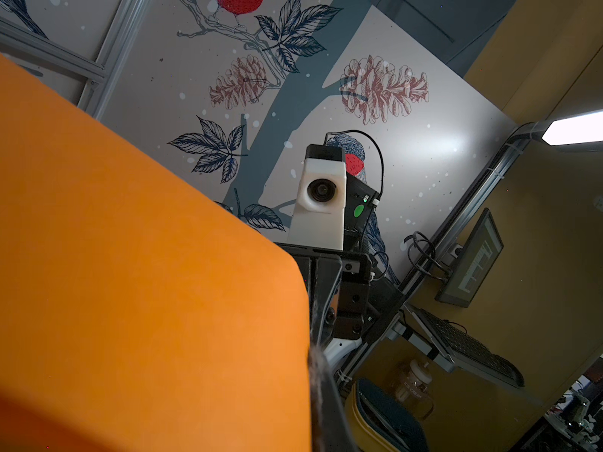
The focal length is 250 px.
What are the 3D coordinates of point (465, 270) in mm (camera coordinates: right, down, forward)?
(407, 103, 622)

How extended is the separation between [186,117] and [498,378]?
3.384ft

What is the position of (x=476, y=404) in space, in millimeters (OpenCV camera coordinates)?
(613, 582, 879)

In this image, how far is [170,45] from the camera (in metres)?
0.68

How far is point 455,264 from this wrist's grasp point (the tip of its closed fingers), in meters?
0.58

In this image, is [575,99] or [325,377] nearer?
[325,377]

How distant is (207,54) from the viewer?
67.8 centimetres

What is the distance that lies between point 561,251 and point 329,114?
2.739 ft

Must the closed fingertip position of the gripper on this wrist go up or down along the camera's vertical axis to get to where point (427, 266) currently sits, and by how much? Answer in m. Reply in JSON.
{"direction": "down", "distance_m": 0.063}

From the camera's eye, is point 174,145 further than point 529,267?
No

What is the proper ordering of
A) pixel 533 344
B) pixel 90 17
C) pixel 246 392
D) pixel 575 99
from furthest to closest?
1. pixel 533 344
2. pixel 575 99
3. pixel 90 17
4. pixel 246 392

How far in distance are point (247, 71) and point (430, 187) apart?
59.1cm

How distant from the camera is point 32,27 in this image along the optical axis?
20.91 inches

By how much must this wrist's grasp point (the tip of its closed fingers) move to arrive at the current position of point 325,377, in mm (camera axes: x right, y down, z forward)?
(5, -5, -16)

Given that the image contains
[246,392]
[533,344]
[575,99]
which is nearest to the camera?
[246,392]

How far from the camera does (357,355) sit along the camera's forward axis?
2.624 feet

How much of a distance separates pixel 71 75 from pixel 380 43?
79.7cm

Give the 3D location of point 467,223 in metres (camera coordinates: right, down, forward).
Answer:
(0.482, -0.006, 0.722)

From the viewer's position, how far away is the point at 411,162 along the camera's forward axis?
2.323 feet

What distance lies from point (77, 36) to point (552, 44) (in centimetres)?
127.4

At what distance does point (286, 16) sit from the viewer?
649 mm

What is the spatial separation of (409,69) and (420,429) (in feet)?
3.17

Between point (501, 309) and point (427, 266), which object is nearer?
point (427, 266)

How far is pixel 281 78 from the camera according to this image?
0.68 m

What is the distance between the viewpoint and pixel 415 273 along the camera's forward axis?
748mm

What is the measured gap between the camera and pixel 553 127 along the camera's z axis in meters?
0.54

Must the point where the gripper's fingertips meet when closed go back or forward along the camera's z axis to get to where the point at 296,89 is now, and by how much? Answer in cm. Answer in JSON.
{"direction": "forward", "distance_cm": 59.0}
